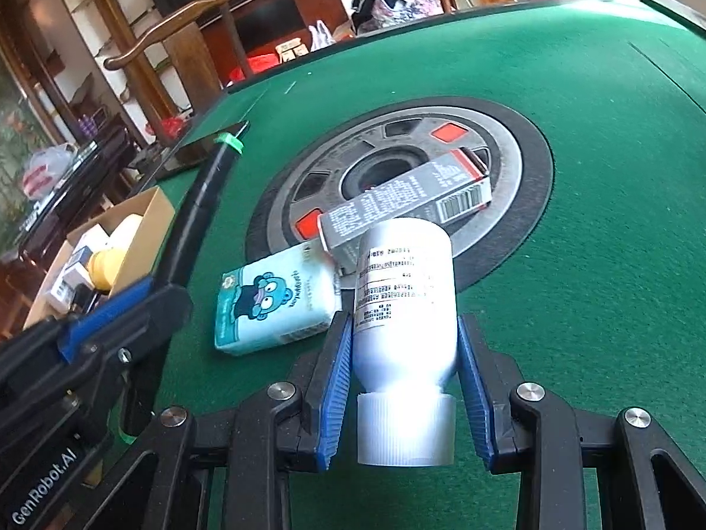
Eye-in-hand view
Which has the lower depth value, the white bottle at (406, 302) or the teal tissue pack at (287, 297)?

The white bottle.

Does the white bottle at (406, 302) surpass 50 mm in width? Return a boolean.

False

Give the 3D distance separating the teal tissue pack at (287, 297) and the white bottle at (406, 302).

~3.9 in.

